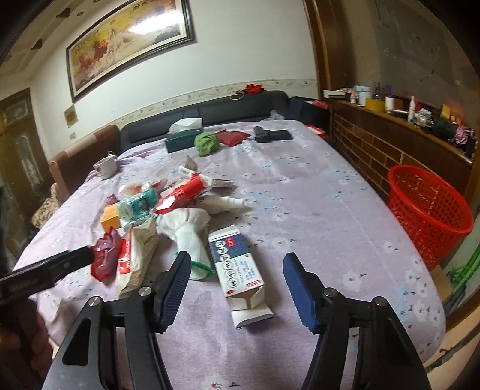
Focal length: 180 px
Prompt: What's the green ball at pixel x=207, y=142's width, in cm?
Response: 7 centimeters.

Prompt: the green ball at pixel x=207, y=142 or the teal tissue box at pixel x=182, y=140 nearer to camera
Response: The green ball.

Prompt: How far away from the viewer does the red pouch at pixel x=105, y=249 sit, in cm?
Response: 20 centimeters.

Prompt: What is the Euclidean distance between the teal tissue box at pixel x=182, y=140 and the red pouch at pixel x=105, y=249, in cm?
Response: 49 centimeters.

